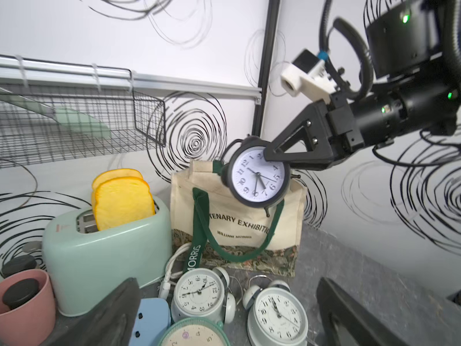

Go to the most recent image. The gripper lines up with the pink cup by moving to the left.
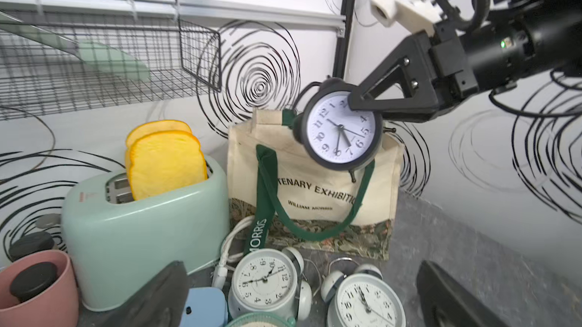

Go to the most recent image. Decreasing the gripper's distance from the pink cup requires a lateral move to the left.
